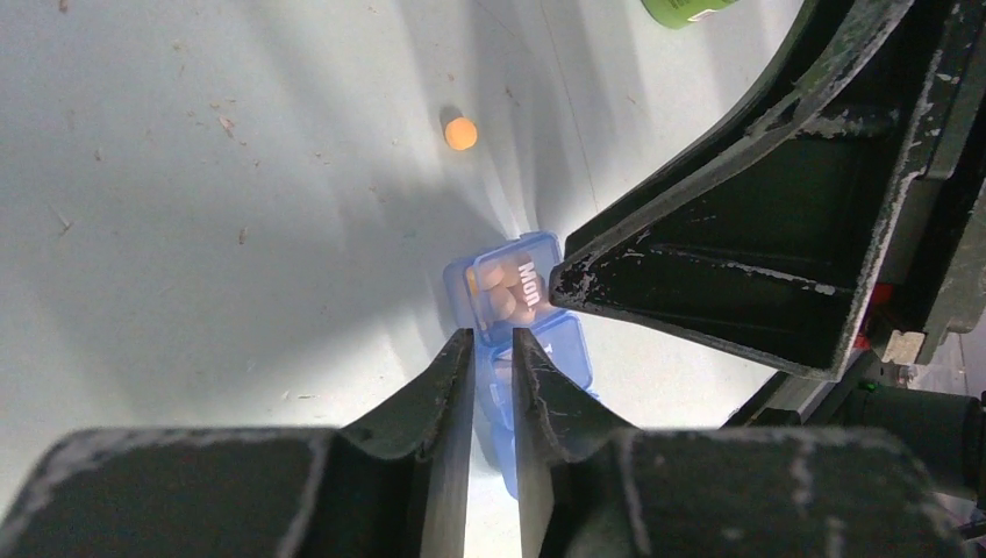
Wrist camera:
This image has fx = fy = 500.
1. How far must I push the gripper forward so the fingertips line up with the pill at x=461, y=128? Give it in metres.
0.06 metres
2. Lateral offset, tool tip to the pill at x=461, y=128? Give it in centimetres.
left: 1 centimetre
